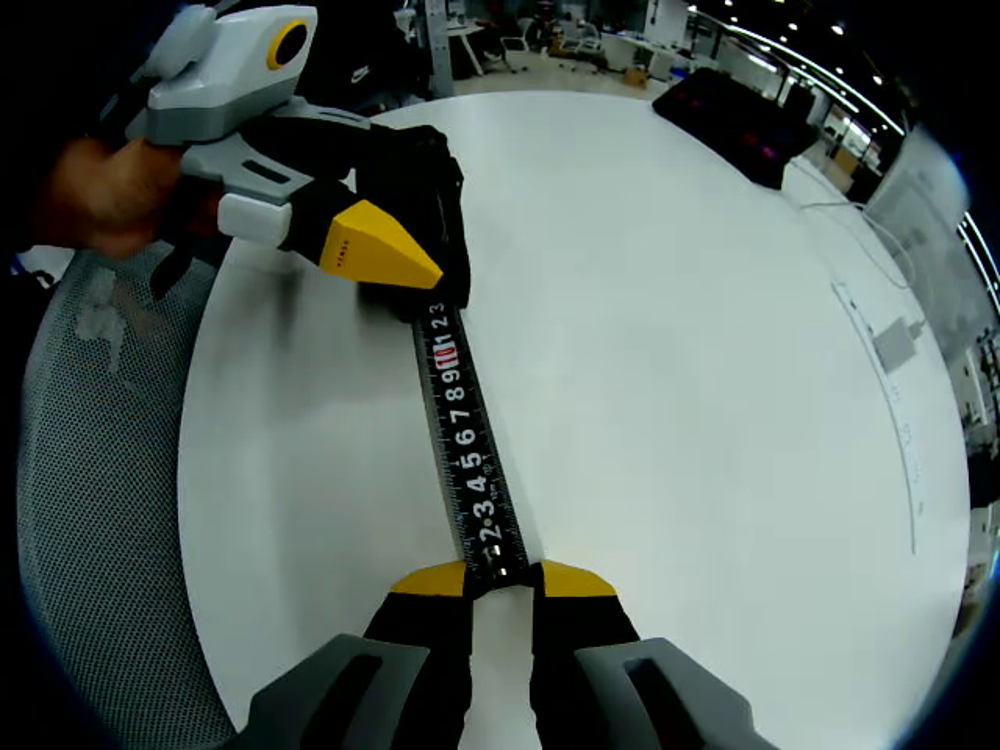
Can I get the width of the tape measure at column 477, row 496 (millimetres)? 22 mm
